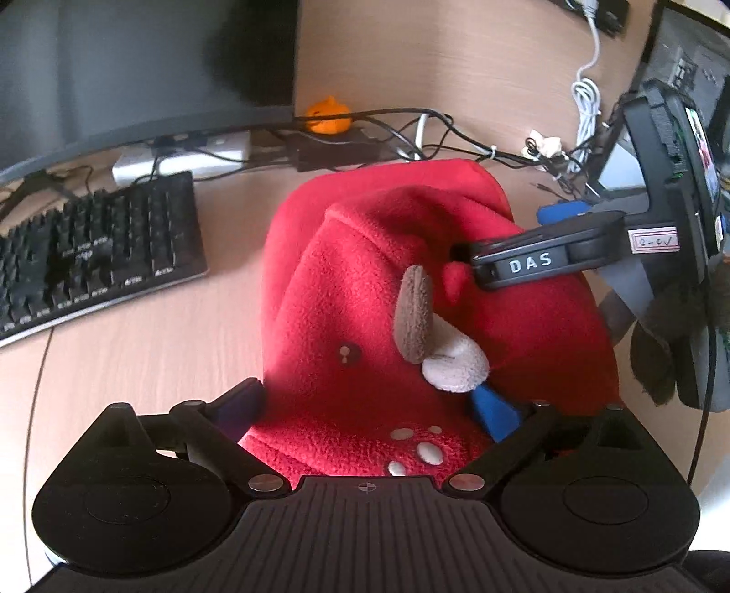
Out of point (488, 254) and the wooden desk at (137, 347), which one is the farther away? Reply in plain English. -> The wooden desk at (137, 347) is the farther one.
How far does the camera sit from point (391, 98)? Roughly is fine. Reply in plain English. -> It's 39 cm away.
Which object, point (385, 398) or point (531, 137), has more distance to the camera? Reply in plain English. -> I think point (531, 137).
